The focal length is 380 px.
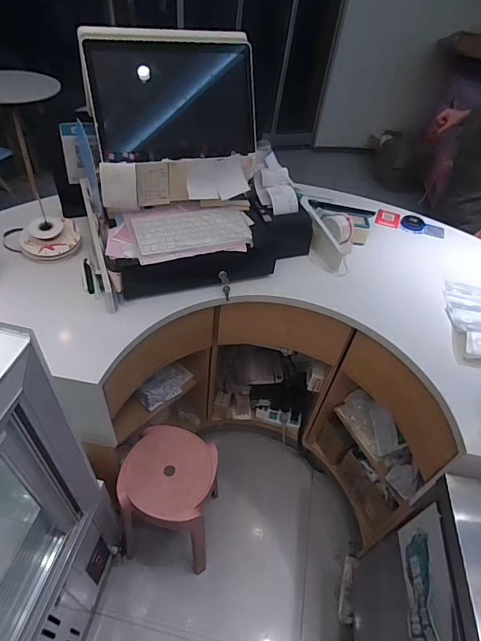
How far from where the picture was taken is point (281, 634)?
1129mm

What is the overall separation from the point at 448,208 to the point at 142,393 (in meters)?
1.39

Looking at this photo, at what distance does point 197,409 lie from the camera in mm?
1483

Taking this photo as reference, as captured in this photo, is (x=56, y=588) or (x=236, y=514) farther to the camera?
(x=236, y=514)

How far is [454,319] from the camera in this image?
99.2cm

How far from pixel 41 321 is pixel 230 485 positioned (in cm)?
91.4

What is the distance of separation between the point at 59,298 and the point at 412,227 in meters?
1.16

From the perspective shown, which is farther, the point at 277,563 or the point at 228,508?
the point at 228,508

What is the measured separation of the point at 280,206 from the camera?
1101 mm

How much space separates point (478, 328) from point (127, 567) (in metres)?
1.27

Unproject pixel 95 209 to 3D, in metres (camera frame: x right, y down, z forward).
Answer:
(-0.409, -0.311, 1.073)

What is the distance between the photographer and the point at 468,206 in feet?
4.82

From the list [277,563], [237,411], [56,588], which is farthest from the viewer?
[237,411]

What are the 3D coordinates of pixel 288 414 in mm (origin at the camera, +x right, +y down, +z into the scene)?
(192, 384, 1546)

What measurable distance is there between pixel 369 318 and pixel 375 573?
790 millimetres

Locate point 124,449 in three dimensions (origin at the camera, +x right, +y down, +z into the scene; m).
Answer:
(-0.359, 0.398, 1.162)

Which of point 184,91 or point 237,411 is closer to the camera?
point 184,91

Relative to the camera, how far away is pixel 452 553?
2.212 ft

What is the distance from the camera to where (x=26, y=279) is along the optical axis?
104.1cm

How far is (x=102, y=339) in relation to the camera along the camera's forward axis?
1.12 meters

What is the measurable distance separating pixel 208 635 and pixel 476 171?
5.777 ft

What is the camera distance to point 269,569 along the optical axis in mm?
1264

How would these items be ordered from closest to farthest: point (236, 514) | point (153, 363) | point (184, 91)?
1. point (184, 91)
2. point (153, 363)
3. point (236, 514)
